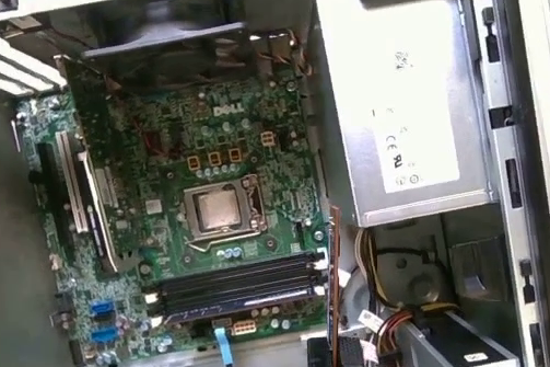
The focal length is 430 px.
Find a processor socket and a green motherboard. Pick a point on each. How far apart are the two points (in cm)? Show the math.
Processor socket: at (224, 209), depth ≈ 37.9 cm
Green motherboard: at (165, 153), depth ≈ 37.8 cm
Gap in the image plane ≈ 7.1 cm
Depth gap = 37.9 - 37.8 = 0.1 cm
Straight-line distance = √(gap in the image plane² + depth gap²) = √(7.1² + 0.1²) = 7.1 cm
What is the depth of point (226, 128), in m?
0.37
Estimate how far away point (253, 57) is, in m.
0.29
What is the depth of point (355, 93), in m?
0.24
